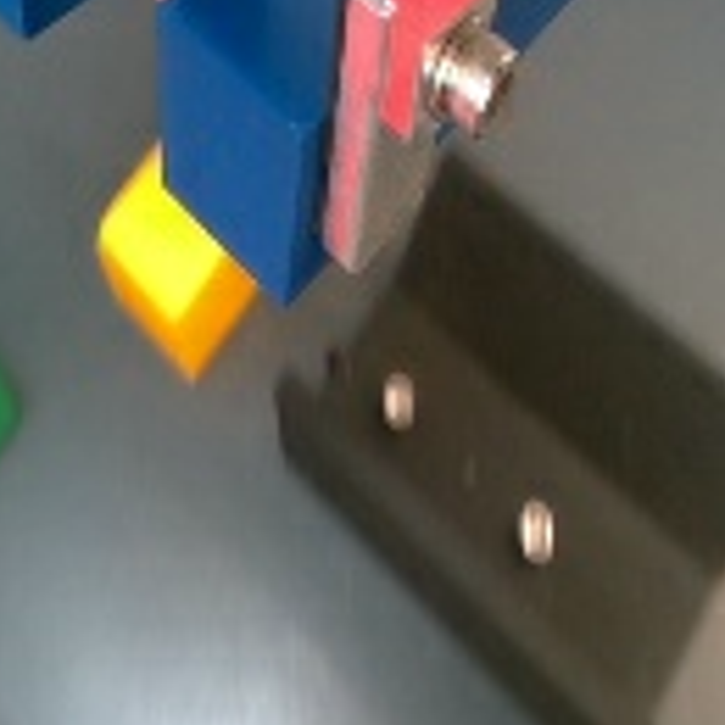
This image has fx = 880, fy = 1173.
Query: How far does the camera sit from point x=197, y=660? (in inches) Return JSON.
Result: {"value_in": 10.6}
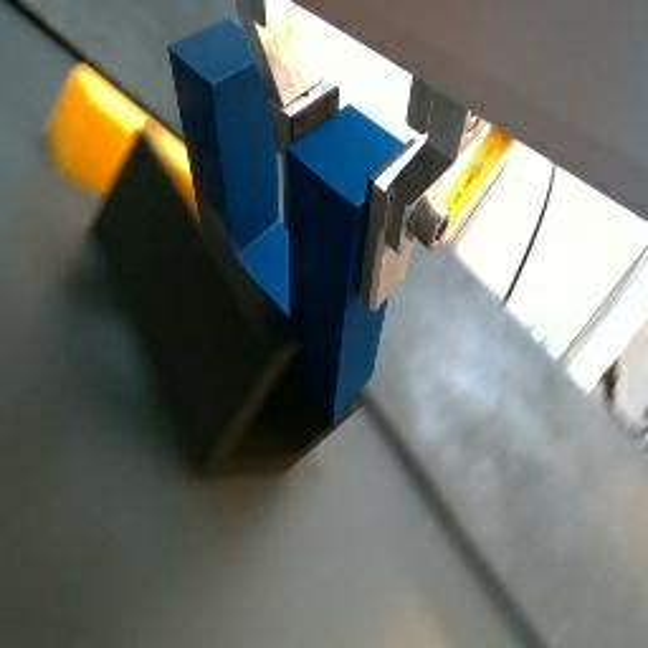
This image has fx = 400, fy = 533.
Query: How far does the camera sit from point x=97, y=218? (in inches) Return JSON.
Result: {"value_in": 7.6}
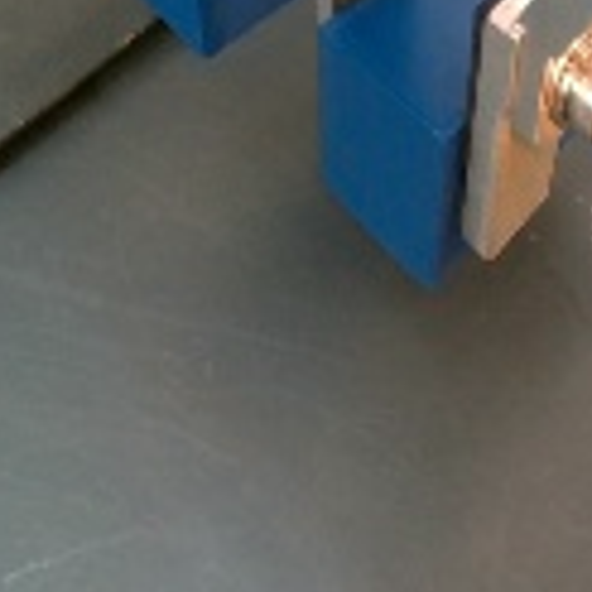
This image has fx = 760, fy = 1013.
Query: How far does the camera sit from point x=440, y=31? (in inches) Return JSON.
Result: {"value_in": 5.7}
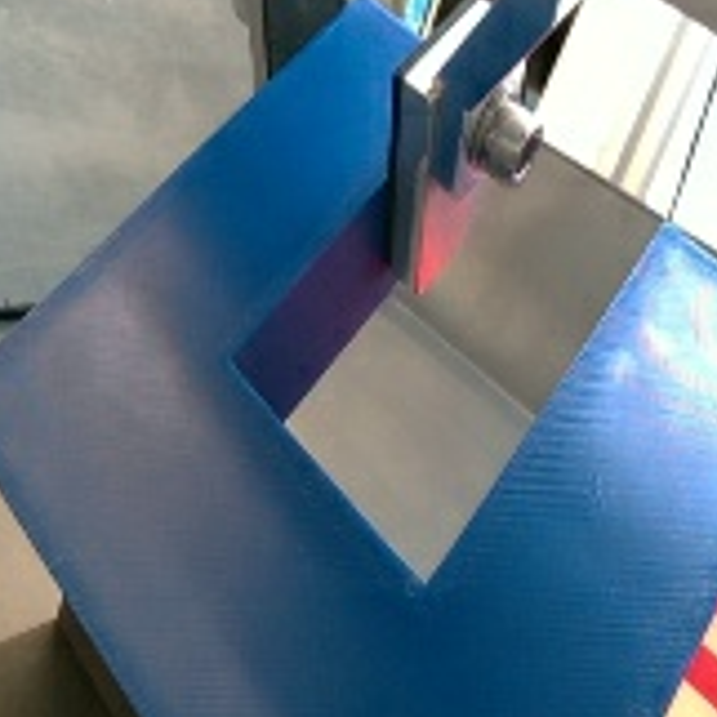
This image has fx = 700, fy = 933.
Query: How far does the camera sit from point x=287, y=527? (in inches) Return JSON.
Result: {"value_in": 3.8}
